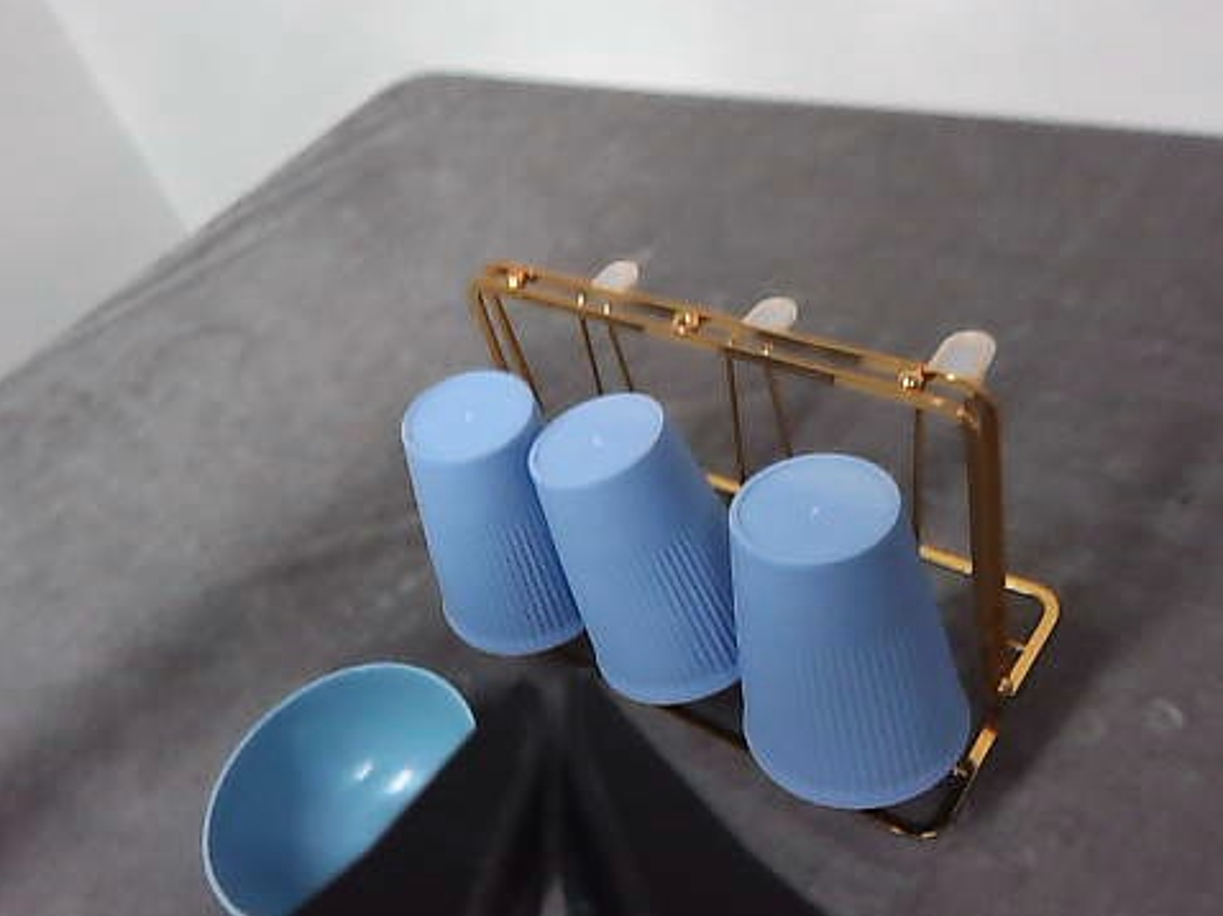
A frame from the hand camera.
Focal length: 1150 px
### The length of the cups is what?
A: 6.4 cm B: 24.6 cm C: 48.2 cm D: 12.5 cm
D

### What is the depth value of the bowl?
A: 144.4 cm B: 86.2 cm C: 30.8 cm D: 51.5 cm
D

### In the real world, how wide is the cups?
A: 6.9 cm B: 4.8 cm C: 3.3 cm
A

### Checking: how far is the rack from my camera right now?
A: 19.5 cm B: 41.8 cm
B

